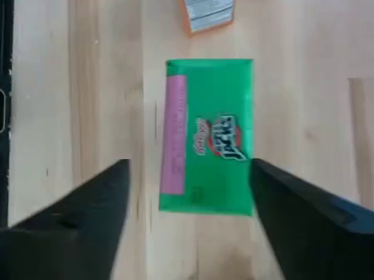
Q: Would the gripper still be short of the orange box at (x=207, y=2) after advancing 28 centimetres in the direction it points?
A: Nope
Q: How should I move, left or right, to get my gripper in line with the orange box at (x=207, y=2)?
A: Right for the orange box at (x=207, y=2).
